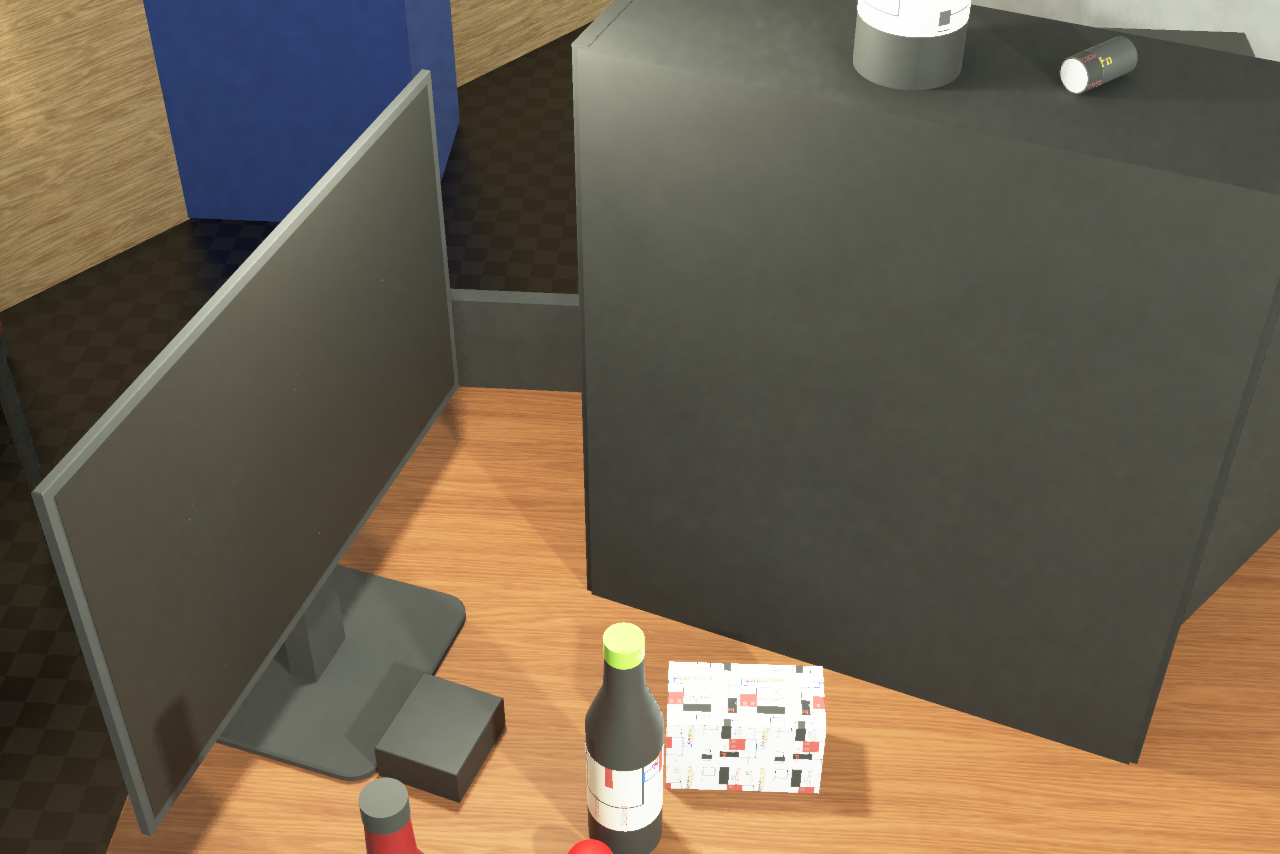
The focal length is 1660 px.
Please tell me the depth of the battery at (x=1098, y=65) as seen from the camera. Answer in centimeters.

112 cm

Does the bottle at (x=624, y=749) fall at a range of less than 80 cm from the camera?

nope

Tell me the distance between the camera and the box at (x=745, y=727). Answer in centimeters.

133 cm

200 cm — is the surface at (x=779, y=78) closer than that to the camera?

yep

Tell me how far into the scene the surface at (x=350, y=701) sits, measured from the camera. Answer in centimeters.

144 cm

need distance the bottle at (x=624, y=749) to the battery at (x=1098, y=65)
Answer in centimeters.

59 cm

how far away is the surface at (x=662, y=498) from the camera in this shot
Answer in centimeters.

143 cm

